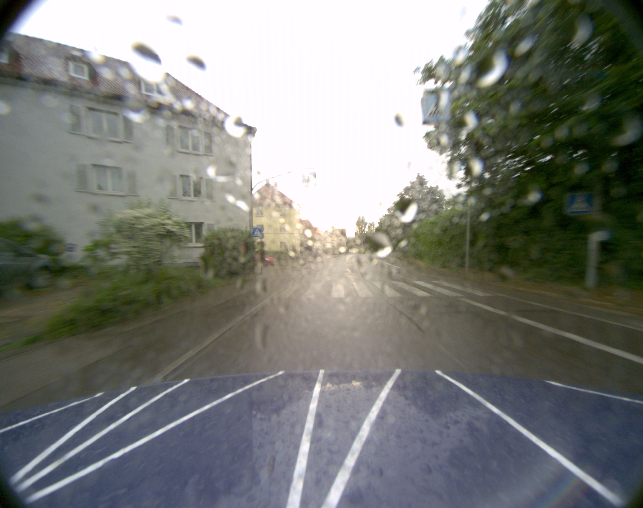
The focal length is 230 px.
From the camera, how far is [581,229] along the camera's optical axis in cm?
678

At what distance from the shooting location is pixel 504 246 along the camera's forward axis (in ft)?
34.0

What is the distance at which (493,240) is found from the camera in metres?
10.9

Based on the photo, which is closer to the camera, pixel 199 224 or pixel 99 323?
pixel 99 323

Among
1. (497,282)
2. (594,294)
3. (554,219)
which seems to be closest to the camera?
(594,294)

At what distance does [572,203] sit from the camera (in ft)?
21.2

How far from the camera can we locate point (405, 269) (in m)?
18.5

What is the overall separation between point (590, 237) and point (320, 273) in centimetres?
1328

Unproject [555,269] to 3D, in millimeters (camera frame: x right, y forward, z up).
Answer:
(7942, 7722, -461)

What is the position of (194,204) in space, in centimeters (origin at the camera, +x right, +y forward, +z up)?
(-760, 1337, 306)

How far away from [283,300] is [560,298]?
28.6 ft

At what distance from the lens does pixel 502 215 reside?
10666 millimetres

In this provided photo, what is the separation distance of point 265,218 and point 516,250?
33.8m

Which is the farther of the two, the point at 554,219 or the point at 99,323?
the point at 554,219

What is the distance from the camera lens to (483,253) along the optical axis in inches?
460

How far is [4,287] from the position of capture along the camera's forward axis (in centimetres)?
565

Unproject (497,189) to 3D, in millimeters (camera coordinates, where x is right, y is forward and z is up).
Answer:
(6933, 8956, 2640)

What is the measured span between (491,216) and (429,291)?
6.11 meters

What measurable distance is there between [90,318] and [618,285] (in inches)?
498

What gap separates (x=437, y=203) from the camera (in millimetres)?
31262

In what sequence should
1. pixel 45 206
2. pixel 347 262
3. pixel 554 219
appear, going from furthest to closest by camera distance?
pixel 347 262
pixel 45 206
pixel 554 219

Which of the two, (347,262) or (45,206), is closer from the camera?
(45,206)

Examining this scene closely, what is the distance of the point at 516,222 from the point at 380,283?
6212mm
